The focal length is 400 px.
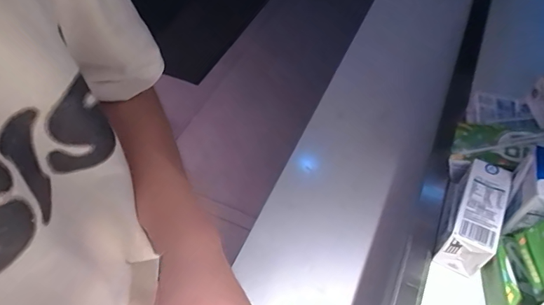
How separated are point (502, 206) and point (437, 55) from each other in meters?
0.821

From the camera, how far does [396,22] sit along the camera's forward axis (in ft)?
3.745

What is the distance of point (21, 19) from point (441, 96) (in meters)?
1.143

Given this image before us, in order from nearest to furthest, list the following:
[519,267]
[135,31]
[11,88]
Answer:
1. [11,88]
2. [135,31]
3. [519,267]

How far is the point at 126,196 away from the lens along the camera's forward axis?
28.0 centimetres

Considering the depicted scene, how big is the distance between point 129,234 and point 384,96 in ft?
3.537

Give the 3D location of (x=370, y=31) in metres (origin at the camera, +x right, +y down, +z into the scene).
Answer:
(0.297, -0.365, 1.198)

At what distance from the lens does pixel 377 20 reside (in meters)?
1.186

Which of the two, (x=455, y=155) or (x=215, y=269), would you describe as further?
(x=455, y=155)

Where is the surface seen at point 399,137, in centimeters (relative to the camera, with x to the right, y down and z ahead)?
(38.6, -4.6, 120.5)

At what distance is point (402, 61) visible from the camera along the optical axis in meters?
1.180

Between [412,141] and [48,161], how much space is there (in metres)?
1.098

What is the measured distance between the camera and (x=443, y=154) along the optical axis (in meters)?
1.105

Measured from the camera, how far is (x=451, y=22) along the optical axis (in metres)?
1.044

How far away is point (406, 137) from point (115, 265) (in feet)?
3.346

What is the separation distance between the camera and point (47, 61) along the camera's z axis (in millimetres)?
197

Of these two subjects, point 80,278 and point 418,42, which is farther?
point 418,42

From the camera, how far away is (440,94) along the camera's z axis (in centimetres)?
113.7

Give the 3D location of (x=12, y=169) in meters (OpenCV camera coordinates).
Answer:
(-0.128, 0.008, 0.195)

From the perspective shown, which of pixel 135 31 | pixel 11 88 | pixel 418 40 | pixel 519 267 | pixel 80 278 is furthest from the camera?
pixel 418 40

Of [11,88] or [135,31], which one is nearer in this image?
[11,88]

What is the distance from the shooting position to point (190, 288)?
24.0cm

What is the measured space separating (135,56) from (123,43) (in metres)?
0.017
